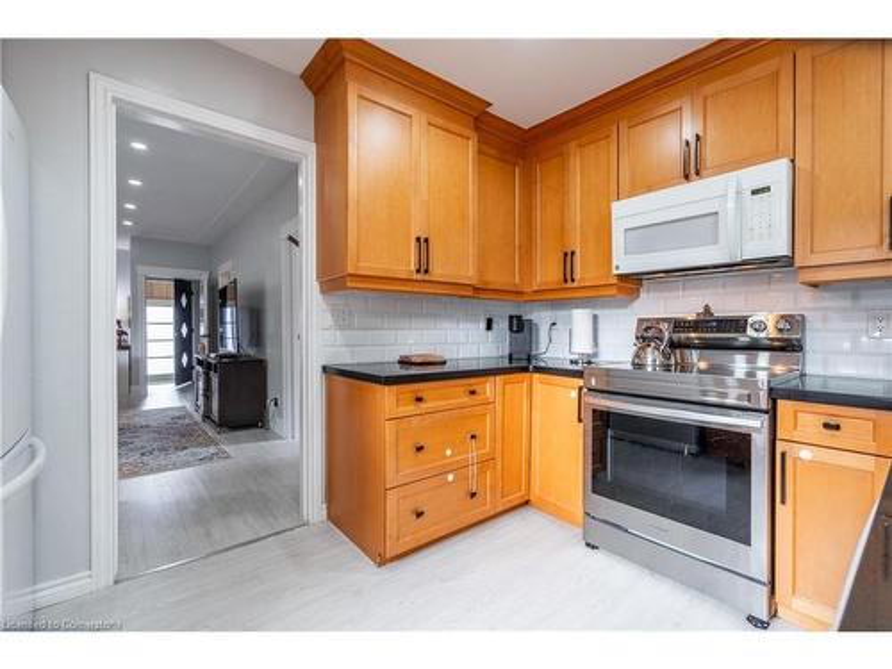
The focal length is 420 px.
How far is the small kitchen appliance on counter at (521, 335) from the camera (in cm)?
302.7
